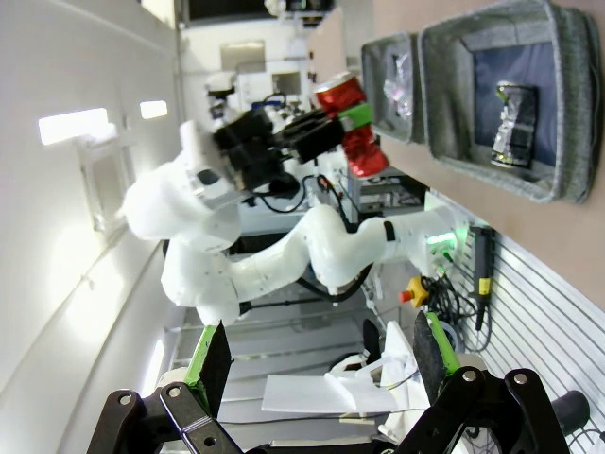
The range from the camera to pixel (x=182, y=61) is 481 centimeters.
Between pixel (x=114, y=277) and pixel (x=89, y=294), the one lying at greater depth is pixel (x=114, y=277).
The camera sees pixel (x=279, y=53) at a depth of 493 centimeters.
